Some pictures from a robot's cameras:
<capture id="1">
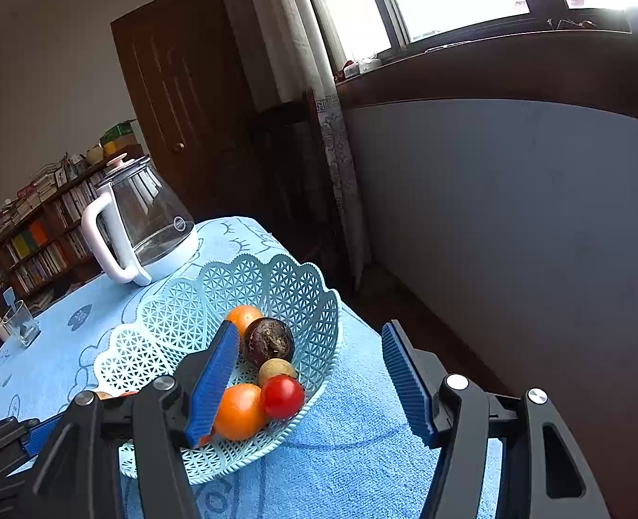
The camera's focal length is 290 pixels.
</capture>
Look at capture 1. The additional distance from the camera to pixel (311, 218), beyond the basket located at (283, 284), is 108.8 cm.
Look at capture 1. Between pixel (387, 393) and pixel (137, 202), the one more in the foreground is pixel (387, 393).
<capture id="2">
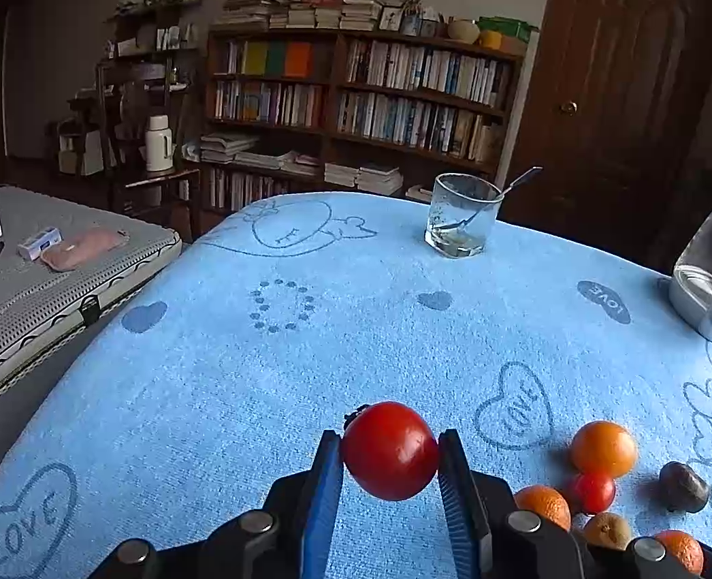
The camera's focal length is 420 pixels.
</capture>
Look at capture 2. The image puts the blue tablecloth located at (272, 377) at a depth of 25.8 cm.
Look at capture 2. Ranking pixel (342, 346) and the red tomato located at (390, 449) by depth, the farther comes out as pixel (342, 346).
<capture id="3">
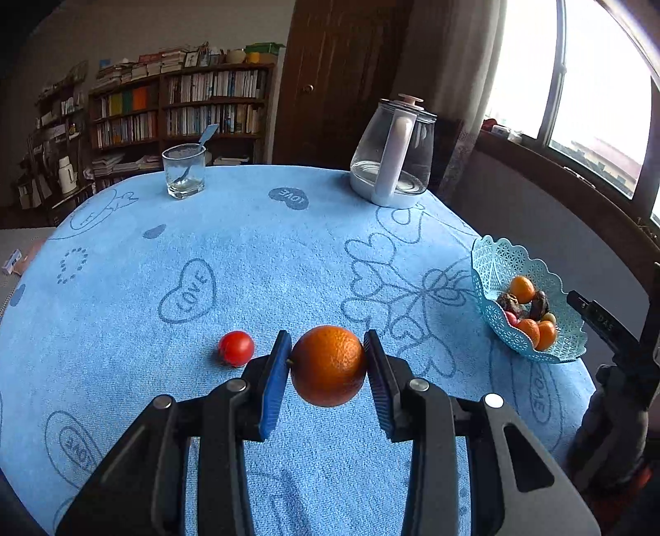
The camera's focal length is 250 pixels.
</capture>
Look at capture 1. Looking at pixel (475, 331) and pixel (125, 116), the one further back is pixel (125, 116).
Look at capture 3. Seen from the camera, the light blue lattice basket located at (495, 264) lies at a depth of 32.1 cm.
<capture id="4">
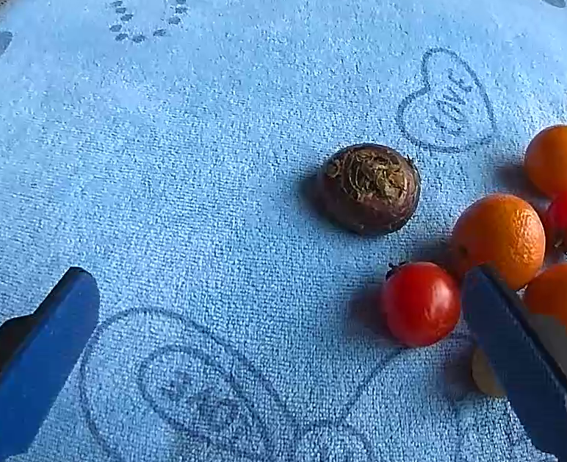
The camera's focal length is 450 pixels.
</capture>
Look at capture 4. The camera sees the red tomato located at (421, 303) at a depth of 14.4 cm.
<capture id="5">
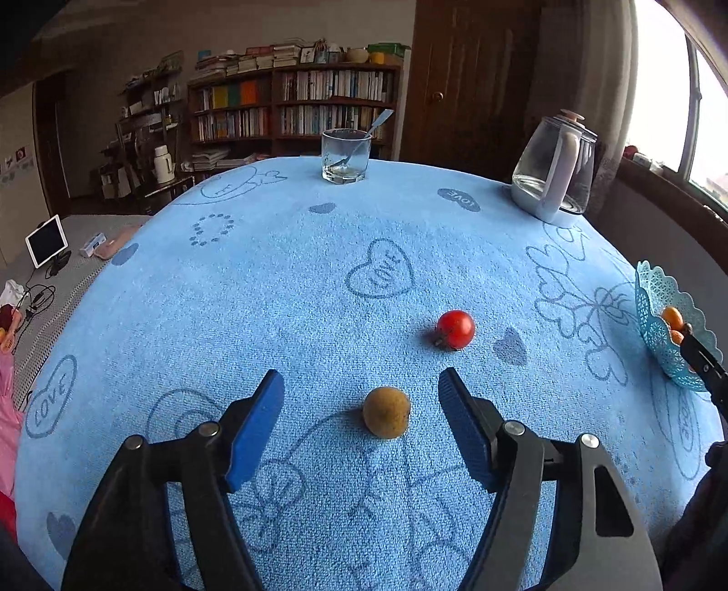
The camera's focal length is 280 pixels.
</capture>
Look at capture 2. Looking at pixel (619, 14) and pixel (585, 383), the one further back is pixel (619, 14).
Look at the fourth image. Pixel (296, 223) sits 18.4 cm from the camera.
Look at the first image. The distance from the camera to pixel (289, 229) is 162.3 cm.
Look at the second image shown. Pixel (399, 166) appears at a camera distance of 203.1 cm.
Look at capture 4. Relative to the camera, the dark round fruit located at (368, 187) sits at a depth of 17.2 cm.
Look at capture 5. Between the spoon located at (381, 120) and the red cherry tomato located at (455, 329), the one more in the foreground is the red cherry tomato.
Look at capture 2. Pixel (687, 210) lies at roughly 126.6 cm from the camera.
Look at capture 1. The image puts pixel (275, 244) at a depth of 43.3 cm.
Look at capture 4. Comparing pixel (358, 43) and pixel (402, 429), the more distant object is pixel (358, 43).
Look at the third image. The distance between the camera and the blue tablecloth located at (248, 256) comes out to 27.5 cm.
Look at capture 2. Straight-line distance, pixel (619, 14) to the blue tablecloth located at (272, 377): 212.2 cm.
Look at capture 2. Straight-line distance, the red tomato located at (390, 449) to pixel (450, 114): 189.9 cm.
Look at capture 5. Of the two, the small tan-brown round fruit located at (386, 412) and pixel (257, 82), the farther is pixel (257, 82).
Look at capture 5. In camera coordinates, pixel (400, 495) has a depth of 11.5 cm.
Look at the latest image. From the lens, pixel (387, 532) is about 9.8 cm away.
